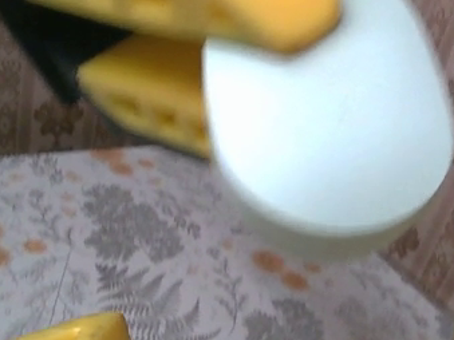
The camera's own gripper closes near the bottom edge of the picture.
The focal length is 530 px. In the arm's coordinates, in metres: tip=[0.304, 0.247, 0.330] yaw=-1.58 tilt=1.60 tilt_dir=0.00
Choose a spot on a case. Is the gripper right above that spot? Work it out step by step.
Case: at (331, 117)
Going straight down, the gripper lands at: (294, 335)
Gap right in the image ≈ -0.006 m (measured parallel to the ground, though from here the point appears right of the landing spot)
Gap up in the image ≈ 0.004 m
Image right, in the arm's axes = (cos(yaw), sin(yaw)) = (cos(-1.58), sin(-1.58)) = (-0.009, -1.000)
Image up, in the arm's axes = (-sin(yaw), cos(yaw)) = (1.000, -0.009)
Move = gap right * image right + gap up * image up = -0.006 * (-0.009, -1.000) + 0.004 * (1.000, -0.009) = (0.004, 0.006) m
New position = tip + move = (0.304, 0.247) + (0.004, 0.006) = (0.308, 0.253) m
Length of the move = sqrt(0.004^2 + 0.006^2) = 0.007 m
Lined up (within 0.02 m)? 0.007 < 0.02, so yes
